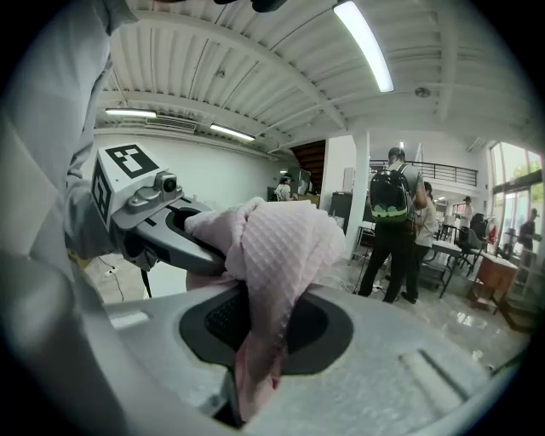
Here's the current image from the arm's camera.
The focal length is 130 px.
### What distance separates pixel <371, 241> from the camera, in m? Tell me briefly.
The distance from the camera to pixel <371, 241> is 2.16 m.

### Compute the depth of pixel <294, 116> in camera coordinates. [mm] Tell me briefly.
From the viewpoint of this photo, pixel <294, 116> is 2104 mm away.

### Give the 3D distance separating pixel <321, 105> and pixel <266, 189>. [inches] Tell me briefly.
The real-world distance between pixel <321, 105> and pixel <266, 189> is approximately 150 in.

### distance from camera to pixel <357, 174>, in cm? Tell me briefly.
The range from the camera to pixel <357, 174> is 214 cm.

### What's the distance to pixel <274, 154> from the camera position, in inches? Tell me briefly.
In this image, the depth of pixel <274, 154> is roughly 175 in.

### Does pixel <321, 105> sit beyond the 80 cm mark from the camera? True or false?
true

